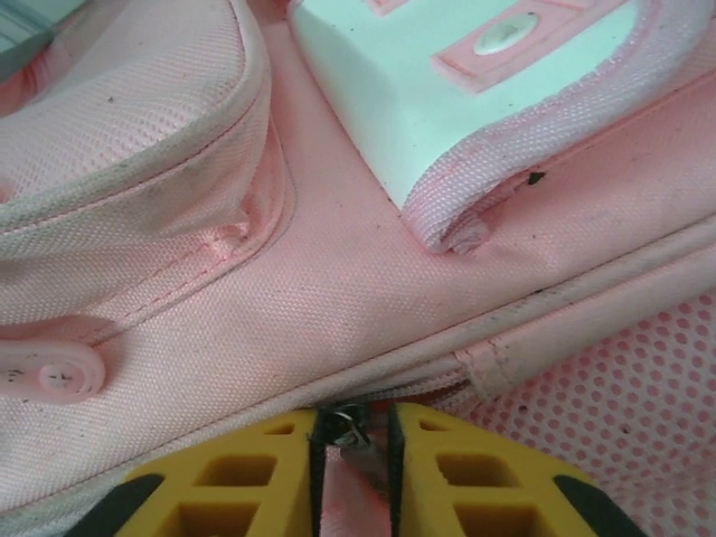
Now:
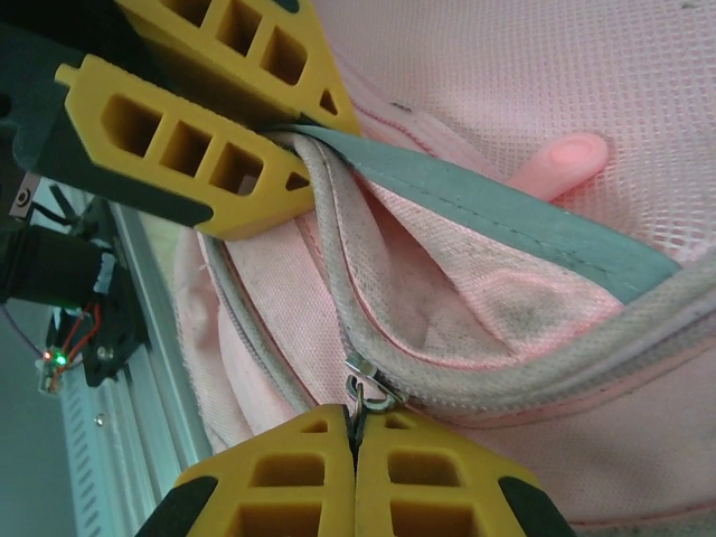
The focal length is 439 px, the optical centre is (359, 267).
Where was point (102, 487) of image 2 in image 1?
out of view
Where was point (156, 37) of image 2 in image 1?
out of view
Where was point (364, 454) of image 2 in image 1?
on the gripper
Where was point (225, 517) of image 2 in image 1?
on the gripper
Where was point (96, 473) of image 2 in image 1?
out of view
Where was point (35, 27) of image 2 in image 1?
out of view
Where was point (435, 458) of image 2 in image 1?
on the gripper
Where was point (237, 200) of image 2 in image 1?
out of view
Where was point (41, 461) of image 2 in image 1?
out of view
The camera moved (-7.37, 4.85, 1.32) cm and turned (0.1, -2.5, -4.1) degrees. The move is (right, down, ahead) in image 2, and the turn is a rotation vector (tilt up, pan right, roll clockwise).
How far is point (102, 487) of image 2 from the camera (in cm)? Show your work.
Same point in image 1: out of view, so can't triangulate
Depth by eye ≈ 31.7 cm
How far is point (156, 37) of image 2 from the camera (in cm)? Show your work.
Same point in image 1: out of view, so can't triangulate
Depth by eye ≈ 8.4 cm
